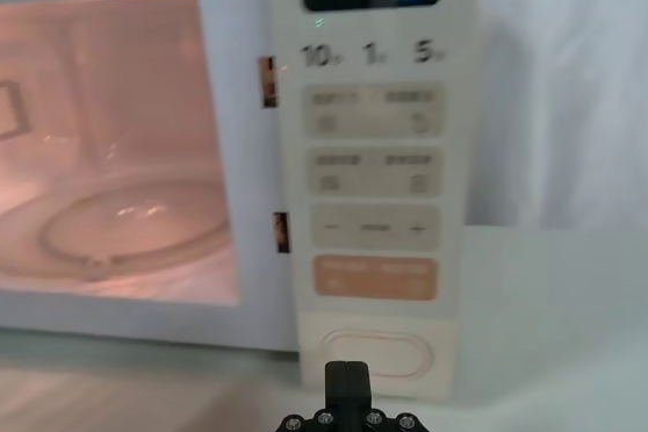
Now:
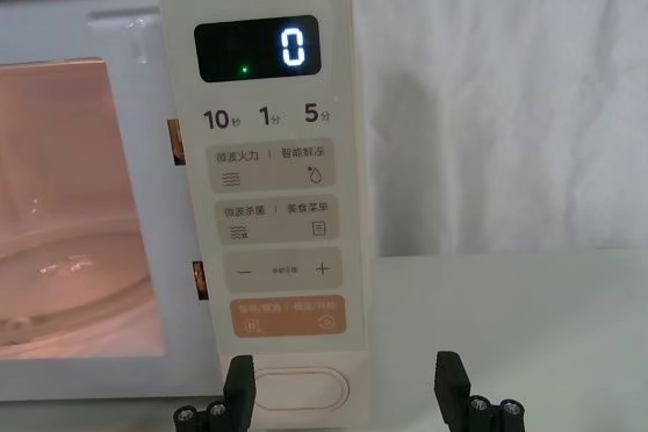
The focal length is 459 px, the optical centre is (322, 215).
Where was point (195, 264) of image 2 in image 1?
[276, 215]
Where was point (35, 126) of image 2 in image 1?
[115, 70]
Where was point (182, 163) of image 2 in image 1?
[273, 105]
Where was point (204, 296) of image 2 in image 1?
[285, 249]
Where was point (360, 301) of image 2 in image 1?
[455, 267]
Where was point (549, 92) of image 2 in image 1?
out of view
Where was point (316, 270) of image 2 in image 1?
[410, 229]
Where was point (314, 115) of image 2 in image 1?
[426, 54]
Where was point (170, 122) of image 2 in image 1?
[260, 60]
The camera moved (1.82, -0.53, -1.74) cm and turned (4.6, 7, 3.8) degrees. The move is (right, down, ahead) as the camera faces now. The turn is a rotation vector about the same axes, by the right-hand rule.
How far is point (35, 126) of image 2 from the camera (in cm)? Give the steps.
Match in image 1: (115, 70)
Lens distortion: small
With the camera's turn undone = (115, 70) rotated by (-4.6, -7, -3.8) degrees = (40, 118)
Shift in y = 118 − 126 = -8 px, too small to triangulate
Depth by eye ≈ 50.5 cm
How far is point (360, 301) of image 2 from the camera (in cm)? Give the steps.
Match in image 1: (455, 267)
Lens distortion: small
With the camera's turn undone = (455, 267) rotated by (-4.6, -7, -3.8) degrees = (401, 296)
Shift in x = 401 − 360 = 41 px
Pixels from centre = 401 − 322 = 79 px
Depth = (focal length × move right − pixels from centre × move ahead) / shift = (459 × 1.82 − 79 × (-1.74)) / 41 = (835.38 − (-137.46)) / 41 = 972.84 / 41 = 23.7 cm
